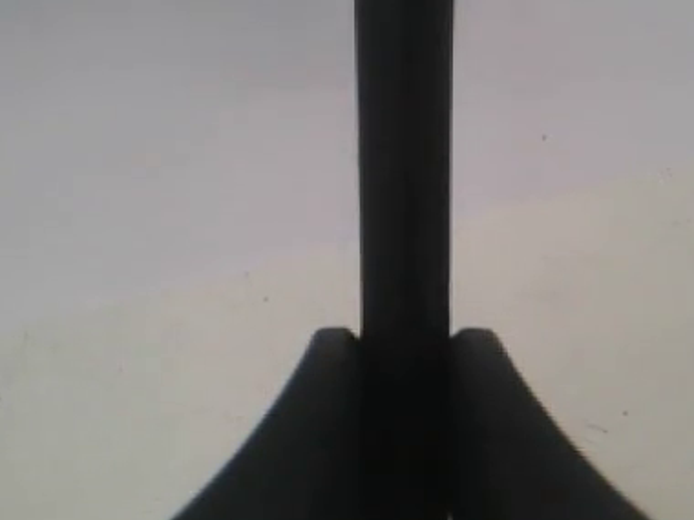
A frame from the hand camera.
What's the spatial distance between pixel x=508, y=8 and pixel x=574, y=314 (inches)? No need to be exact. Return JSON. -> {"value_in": 3}
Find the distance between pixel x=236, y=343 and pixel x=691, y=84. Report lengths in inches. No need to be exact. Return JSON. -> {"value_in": 4}
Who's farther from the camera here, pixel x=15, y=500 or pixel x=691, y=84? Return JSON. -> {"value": "pixel x=15, y=500"}
